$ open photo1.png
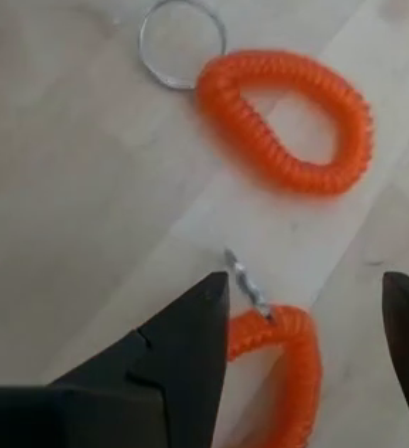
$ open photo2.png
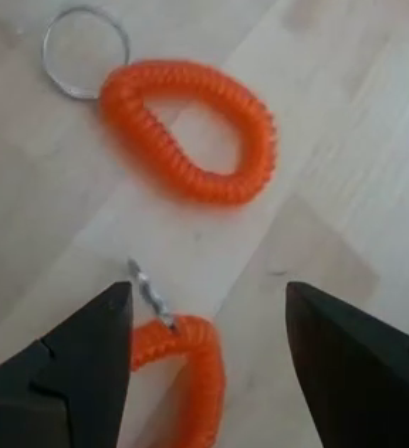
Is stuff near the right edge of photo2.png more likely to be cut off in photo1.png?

Yes

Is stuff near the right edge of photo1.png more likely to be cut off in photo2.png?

No

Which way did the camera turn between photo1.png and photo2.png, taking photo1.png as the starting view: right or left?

Right

